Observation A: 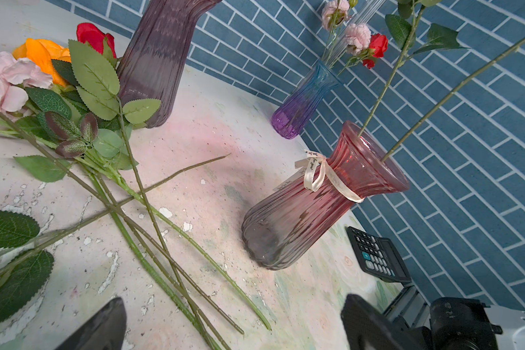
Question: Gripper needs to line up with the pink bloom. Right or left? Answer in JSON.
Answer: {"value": "left"}

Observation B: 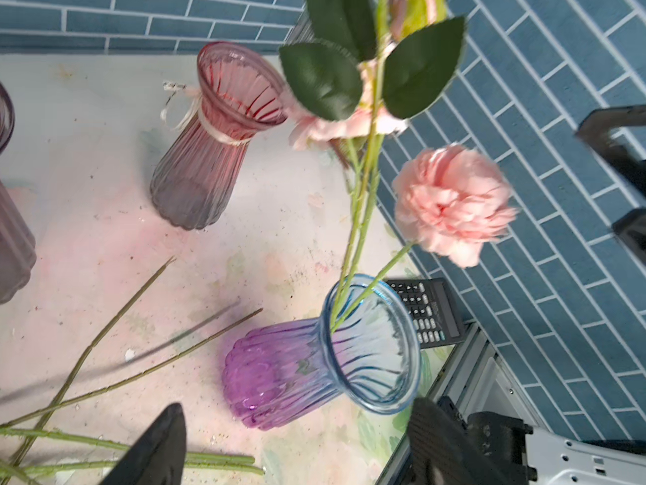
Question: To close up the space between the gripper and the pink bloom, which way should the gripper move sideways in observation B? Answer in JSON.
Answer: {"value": "right"}

